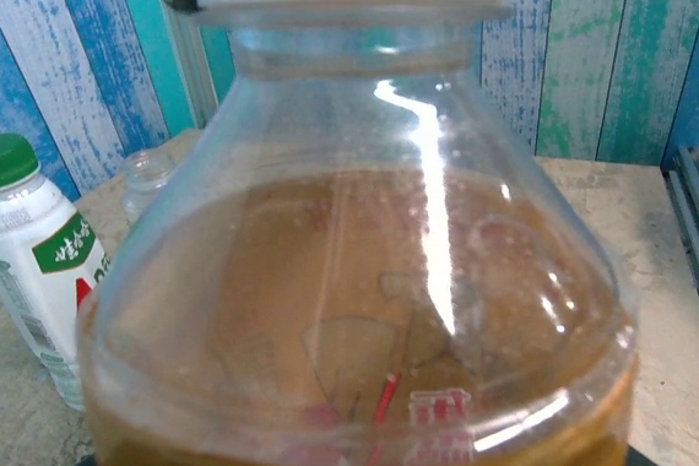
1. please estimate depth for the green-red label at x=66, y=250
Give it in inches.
about 11.3 in
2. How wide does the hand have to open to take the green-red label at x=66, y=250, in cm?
about 2.5 cm
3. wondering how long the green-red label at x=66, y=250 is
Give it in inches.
about 1.6 in
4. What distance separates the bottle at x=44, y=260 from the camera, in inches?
about 11.0 in
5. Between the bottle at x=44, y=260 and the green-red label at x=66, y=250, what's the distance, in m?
about 0.013 m
